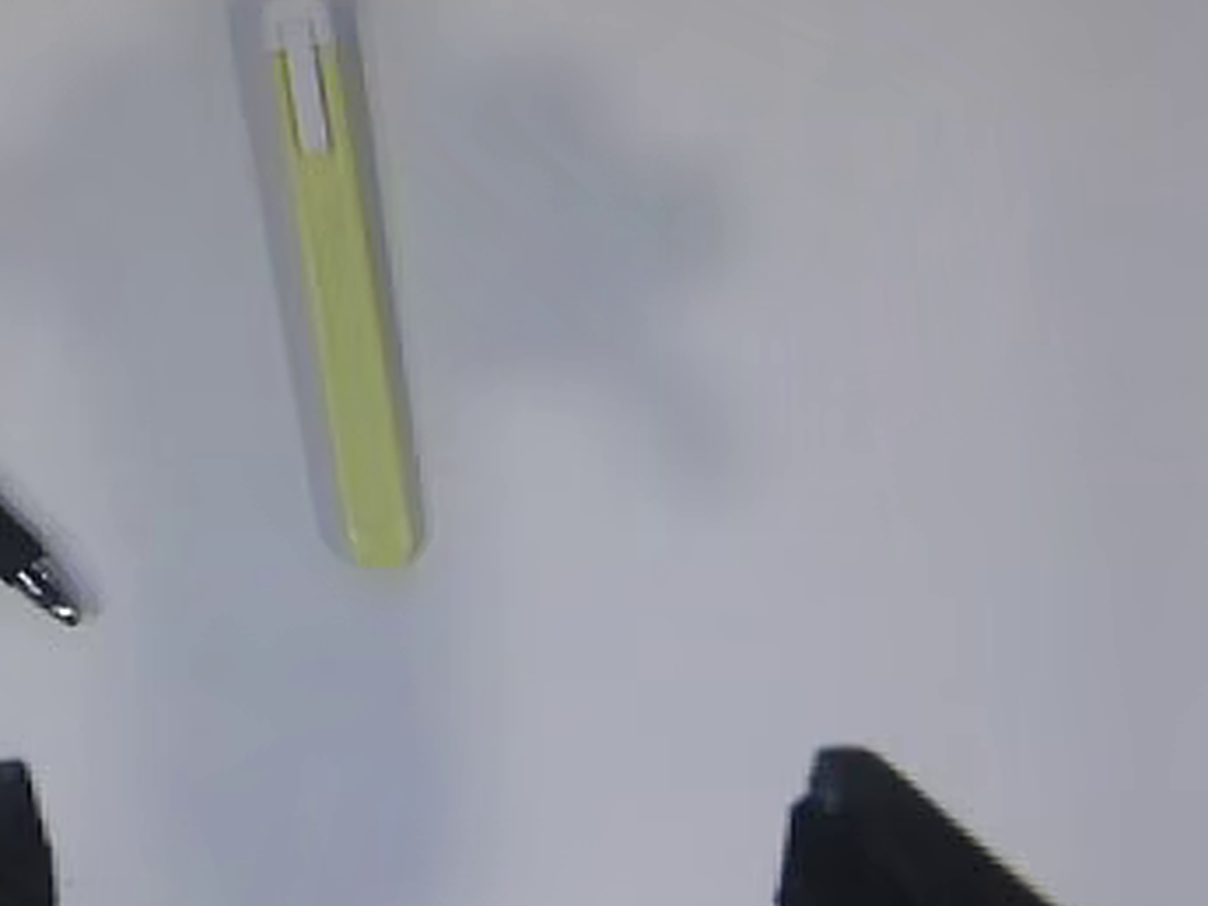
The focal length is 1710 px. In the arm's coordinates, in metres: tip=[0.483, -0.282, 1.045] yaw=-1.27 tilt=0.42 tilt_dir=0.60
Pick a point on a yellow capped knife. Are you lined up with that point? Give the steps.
Yellow capped knife: at (348, 271)
Spot straight below the gripper: (532, 525)
Gap right in the image ≈ -0.039 m
Gap up in the image ≈ 0.056 m
Image right, in the arm's axes = (cos(yaw), sin(yaw)) = (cos(-1.27), sin(-1.27)) = (0.296, -0.955)
Image up, in the arm's axes = (-sin(yaw), cos(yaw)) = (0.955, 0.296)
Move = gap right * image right + gap up * image up = -0.039 * (0.296, -0.955) + 0.056 * (0.955, 0.296) = (0.042, 0.054) m
Goal = tip + move = (0.483, -0.282) + (0.042, 0.054) = (0.525, -0.228) m
Distance to move = sqrt(0.042^2 + 0.054^2) = 0.068 m
Lined up (within 0.02 m)? 0.068 >= 0.02, so no
